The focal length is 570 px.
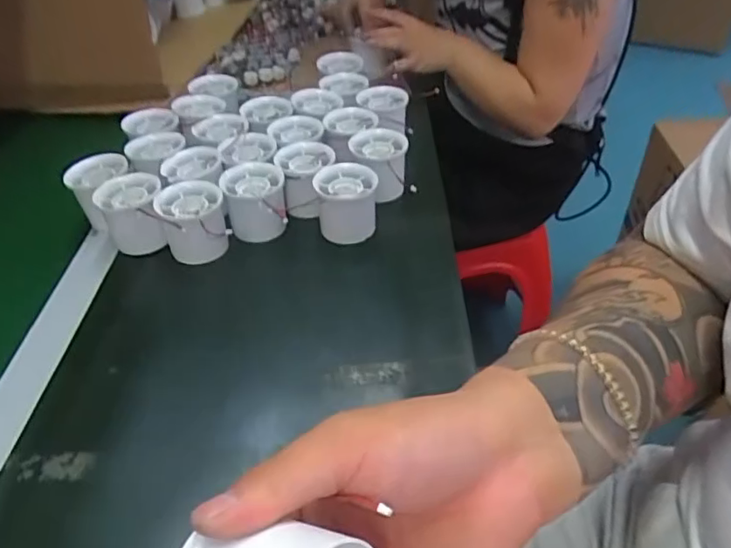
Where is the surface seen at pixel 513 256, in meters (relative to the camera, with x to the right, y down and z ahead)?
(0.261, -0.030, 1.008)

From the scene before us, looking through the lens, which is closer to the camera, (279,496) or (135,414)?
(279,496)

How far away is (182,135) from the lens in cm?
57.0

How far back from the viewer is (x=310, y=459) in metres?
0.206

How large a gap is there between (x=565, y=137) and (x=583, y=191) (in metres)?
0.199

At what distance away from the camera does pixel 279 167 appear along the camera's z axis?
1.720 ft

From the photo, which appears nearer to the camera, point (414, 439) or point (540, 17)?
point (414, 439)

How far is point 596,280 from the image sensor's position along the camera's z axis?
0.341m

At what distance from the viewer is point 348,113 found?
24.06 inches

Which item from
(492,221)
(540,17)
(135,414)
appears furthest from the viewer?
(492,221)

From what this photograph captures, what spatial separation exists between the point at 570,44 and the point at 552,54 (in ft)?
0.079

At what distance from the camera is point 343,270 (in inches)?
19.62

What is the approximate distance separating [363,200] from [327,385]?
17.2cm

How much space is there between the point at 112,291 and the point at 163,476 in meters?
0.186

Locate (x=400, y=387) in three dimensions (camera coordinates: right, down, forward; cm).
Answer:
(2.4, 8.0, 40.1)

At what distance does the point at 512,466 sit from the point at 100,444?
26.4cm

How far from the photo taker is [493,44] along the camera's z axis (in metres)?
0.742

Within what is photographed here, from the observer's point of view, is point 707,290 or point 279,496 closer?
point 279,496

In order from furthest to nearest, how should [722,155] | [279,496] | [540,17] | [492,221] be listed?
[492,221] > [540,17] > [722,155] > [279,496]

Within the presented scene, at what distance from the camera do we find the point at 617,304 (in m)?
0.311

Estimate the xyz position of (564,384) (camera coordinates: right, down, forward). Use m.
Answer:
(0.089, 0.049, 0.257)

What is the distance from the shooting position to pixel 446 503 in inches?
8.57

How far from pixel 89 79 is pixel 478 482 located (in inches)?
27.92
